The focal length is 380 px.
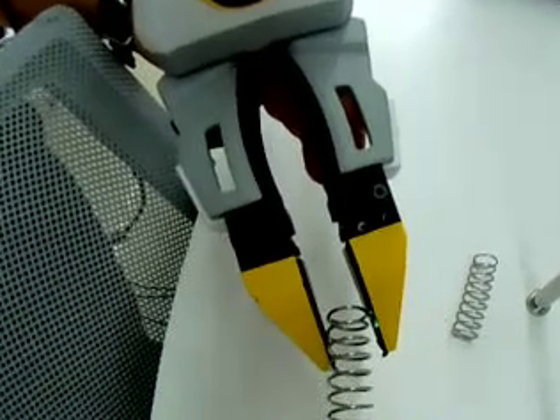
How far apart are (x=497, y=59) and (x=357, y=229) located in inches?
12.35

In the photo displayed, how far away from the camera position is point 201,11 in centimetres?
10.5

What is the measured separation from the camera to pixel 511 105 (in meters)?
0.275

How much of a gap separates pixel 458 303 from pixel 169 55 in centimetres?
19.0

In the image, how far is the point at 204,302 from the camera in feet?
0.705

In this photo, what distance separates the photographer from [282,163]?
26.4 centimetres

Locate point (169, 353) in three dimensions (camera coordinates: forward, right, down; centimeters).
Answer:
(20.1, -6.8, 8.1)

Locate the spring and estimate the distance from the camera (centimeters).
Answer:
(474, 295), 19.0 centimeters

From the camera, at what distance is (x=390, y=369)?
17.7 centimetres

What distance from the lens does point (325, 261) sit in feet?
0.714

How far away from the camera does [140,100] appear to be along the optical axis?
0.223 meters

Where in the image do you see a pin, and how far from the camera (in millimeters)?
[559,284], 150 millimeters

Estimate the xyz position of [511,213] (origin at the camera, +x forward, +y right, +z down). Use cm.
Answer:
(21.7, 15.4, 0.0)

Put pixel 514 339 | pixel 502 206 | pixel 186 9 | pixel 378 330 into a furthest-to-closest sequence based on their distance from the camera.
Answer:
pixel 502 206, pixel 514 339, pixel 378 330, pixel 186 9

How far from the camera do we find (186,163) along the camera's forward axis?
0.138 meters

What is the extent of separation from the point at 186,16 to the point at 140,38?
2.0cm

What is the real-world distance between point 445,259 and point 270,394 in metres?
0.129

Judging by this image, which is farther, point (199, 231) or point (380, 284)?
point (199, 231)

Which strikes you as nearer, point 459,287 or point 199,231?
point 459,287
